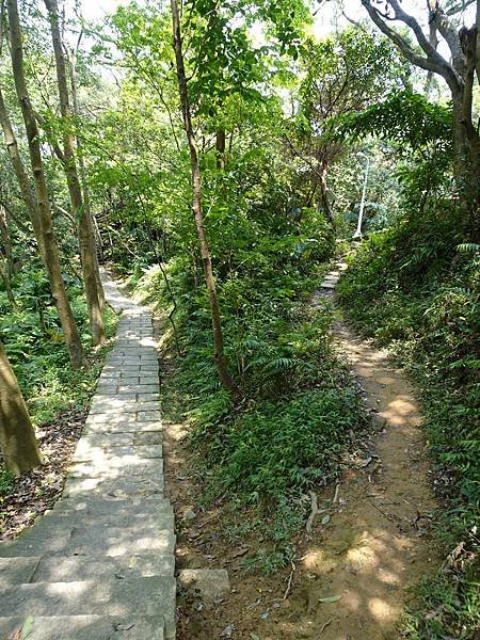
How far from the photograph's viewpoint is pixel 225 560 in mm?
3252

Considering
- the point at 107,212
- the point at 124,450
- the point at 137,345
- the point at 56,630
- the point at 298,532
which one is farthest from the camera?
the point at 107,212

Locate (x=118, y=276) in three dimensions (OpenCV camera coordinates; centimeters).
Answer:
(-609, -217, 2006)

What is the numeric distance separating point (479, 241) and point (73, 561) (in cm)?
643

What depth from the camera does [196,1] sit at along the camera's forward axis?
372 centimetres

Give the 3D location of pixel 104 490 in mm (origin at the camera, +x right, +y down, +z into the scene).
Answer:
(-1444, 1807, 4234)

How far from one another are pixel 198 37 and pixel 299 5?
77.7 inches

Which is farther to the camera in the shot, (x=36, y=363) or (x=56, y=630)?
(x=36, y=363)

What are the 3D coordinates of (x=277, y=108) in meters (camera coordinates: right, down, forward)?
(0.74, -4.11, 7.75)

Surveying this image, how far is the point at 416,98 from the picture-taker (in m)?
7.50

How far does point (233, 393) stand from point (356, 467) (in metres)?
2.19

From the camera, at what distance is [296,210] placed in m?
11.4

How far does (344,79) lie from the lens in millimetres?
11961

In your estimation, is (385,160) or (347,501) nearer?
(347,501)

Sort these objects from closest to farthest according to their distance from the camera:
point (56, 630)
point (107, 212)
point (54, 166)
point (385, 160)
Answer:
1. point (56, 630)
2. point (54, 166)
3. point (385, 160)
4. point (107, 212)

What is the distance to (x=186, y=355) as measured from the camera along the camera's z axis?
7.95m

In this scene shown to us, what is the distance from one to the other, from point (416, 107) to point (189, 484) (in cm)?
765

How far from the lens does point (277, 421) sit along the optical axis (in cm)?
428

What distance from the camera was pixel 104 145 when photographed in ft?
22.1

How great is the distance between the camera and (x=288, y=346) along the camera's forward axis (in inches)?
212

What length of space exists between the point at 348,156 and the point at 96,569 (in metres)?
15.9

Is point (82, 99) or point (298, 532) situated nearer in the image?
point (298, 532)

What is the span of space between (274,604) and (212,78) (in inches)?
180
